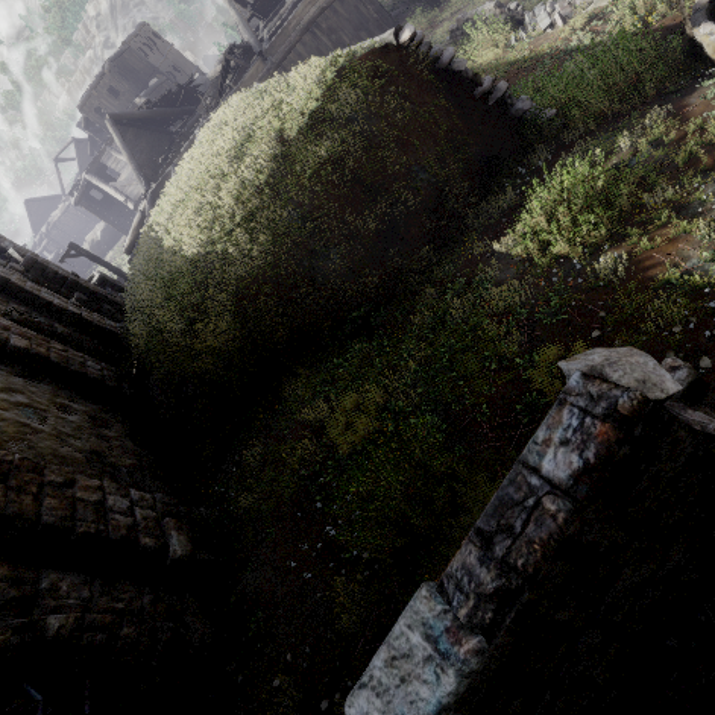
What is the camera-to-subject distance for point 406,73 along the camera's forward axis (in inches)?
307

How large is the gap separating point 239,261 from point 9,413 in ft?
12.7

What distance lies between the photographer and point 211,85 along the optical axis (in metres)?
24.6

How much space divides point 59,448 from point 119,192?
34.5m

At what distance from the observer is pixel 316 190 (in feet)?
26.1

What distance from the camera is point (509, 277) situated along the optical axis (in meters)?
6.64

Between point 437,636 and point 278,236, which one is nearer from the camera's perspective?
point 437,636

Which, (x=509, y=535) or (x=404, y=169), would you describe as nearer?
(x=509, y=535)

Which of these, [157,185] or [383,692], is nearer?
[383,692]

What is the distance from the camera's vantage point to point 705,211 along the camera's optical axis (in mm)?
5290

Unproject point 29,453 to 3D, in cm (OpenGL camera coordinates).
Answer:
(-424, -125, -686)

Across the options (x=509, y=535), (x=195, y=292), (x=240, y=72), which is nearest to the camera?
(x=509, y=535)

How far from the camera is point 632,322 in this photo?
499 centimetres

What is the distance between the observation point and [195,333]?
851 centimetres

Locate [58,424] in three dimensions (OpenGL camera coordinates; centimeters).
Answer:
(-455, -103, -804)

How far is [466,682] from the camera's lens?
2.07 meters

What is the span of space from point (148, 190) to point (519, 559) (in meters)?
28.6

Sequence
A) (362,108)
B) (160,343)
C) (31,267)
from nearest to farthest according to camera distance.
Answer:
(362,108)
(160,343)
(31,267)

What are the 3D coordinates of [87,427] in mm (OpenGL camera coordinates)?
(-4381, -1146, -8515)

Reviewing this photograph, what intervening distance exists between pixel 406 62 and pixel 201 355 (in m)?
5.82

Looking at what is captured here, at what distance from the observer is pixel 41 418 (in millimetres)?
7921

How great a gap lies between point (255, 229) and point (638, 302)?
227 inches

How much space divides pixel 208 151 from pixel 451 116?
5.41 meters
